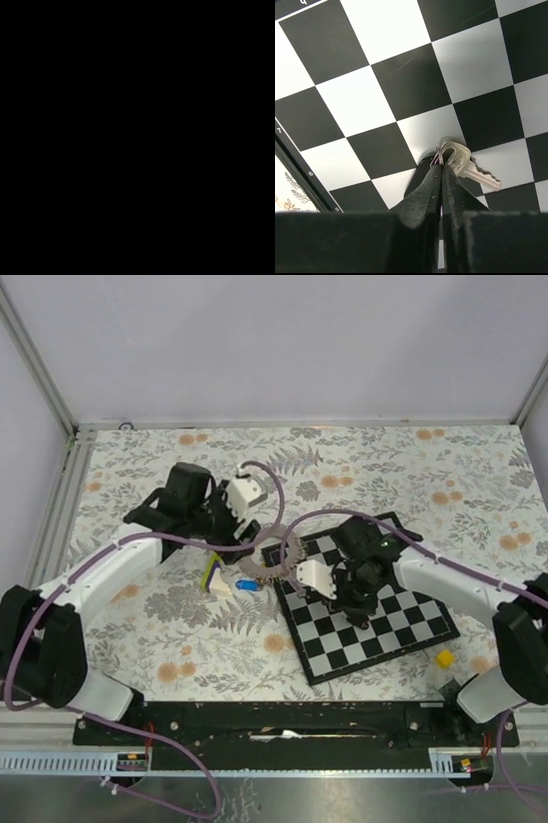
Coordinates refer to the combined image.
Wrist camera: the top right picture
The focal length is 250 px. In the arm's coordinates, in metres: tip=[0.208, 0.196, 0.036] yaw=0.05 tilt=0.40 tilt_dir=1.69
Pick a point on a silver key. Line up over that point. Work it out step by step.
Silver key: at (473, 167)
Spot straight below the gripper: (442, 159)
Error right in the image ≈ 0.020 m
Error up in the image ≈ -0.006 m
Image right, in the arm's axes = (cos(yaw), sin(yaw)) = (cos(0.05), sin(0.05)) = (0.999, 0.050)
Image up, in the arm's axes = (-sin(yaw), cos(yaw)) = (-0.050, 0.999)
Move = error right × image right + error up × image up = 0.020 × (0.999, 0.050) + (-0.006) × (-0.050, 0.999) = (0.020, -0.005) m
Target = tip + move = (0.208, 0.196) + (0.020, -0.005) = (0.228, 0.191) m
Distance to move = √(0.020² + (-0.005)²) = 0.021 m
Already lined up (within 0.02 m)? 0.021 ≥ 0.02, so no
